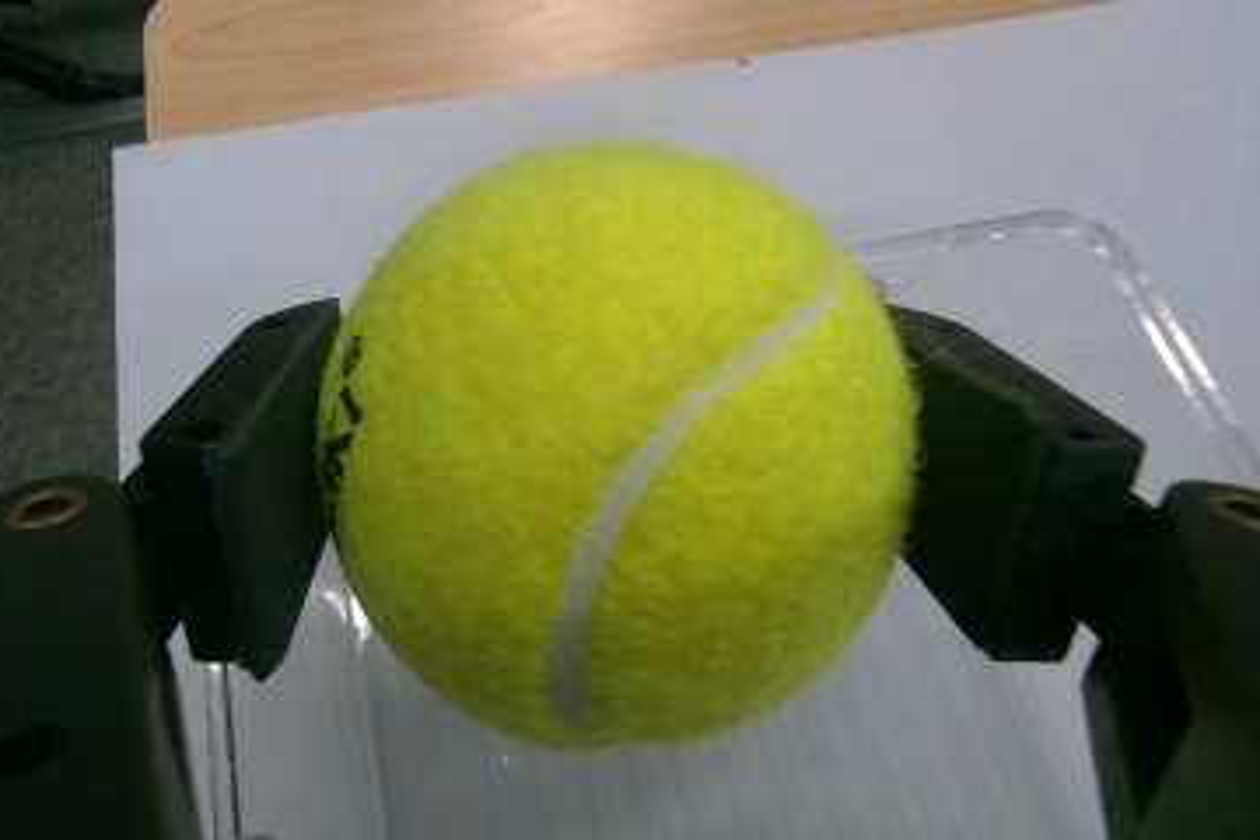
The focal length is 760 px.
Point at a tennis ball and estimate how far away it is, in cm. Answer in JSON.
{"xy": [617, 407], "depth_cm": 5.4}
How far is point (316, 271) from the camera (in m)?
0.22
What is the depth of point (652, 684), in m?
0.06
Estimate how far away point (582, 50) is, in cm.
28.7
